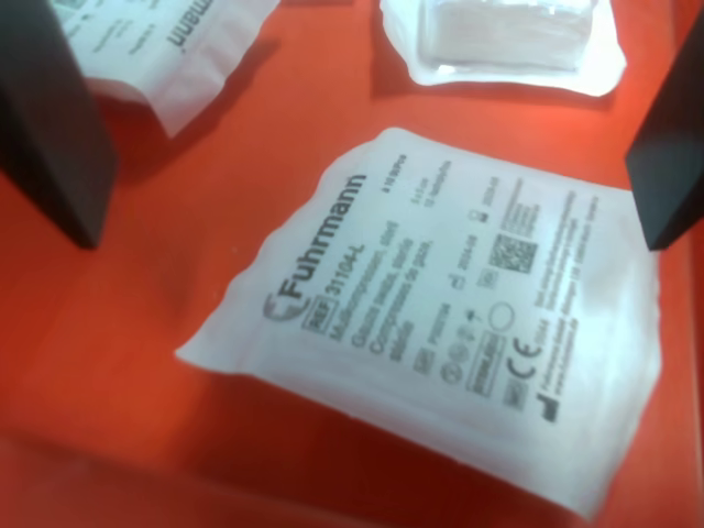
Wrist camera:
1. width check, the white printed bandage pouch seen at (455, 297) vs 40 mm: is it wider
A. Yes
B. No
A.
2. how far away is the white printed bandage pouch seen at (455, 297) from the camera in this shot
A. 269 mm
B. 129 mm
B.
